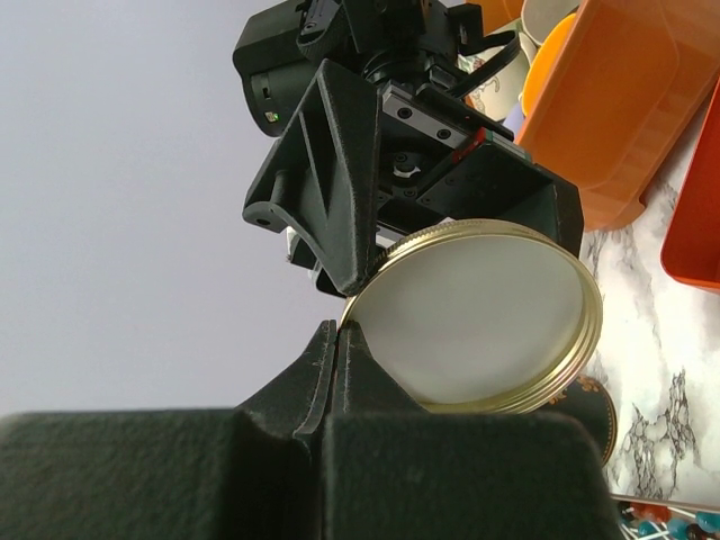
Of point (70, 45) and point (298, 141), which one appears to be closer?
point (298, 141)

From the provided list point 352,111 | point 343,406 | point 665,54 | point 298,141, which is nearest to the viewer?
point 343,406

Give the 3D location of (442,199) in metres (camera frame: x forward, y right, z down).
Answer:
(0.215, 0.039, -0.037)

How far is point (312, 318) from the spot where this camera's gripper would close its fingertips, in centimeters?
48.7

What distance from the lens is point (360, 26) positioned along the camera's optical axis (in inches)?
7.91

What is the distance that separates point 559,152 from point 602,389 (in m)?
0.233

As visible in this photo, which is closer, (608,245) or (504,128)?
(504,128)

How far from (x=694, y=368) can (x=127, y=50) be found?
74.4 centimetres

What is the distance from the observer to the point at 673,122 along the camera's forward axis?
39.0 cm

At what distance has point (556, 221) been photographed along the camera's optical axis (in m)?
0.185

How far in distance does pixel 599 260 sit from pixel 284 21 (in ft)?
1.349

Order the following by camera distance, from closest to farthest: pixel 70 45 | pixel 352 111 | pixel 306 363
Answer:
pixel 306 363, pixel 352 111, pixel 70 45

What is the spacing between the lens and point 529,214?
0.655 feet

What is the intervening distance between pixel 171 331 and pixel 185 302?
0.042 m

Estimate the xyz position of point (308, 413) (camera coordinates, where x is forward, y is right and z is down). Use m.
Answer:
(0.074, -0.009, 0.023)

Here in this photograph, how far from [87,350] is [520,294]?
578mm

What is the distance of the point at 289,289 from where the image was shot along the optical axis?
625mm

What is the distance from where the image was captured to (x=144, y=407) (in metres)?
0.564

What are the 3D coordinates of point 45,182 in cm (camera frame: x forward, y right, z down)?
(55.9, -40.8, -11.9)

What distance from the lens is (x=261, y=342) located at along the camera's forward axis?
23.95 inches

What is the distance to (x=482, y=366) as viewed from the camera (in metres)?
0.167

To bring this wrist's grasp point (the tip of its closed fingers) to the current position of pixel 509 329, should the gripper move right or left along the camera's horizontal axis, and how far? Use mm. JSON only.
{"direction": "right", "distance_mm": 59}

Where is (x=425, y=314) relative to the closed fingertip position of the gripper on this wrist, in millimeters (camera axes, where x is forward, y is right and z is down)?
(1, 28, -6)

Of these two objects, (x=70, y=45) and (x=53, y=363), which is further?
(x=70, y=45)

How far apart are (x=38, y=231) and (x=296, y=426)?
2.084 ft

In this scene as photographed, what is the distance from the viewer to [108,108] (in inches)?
22.97

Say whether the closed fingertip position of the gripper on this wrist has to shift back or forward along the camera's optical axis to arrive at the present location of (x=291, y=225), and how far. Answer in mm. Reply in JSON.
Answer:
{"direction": "forward", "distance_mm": 31}
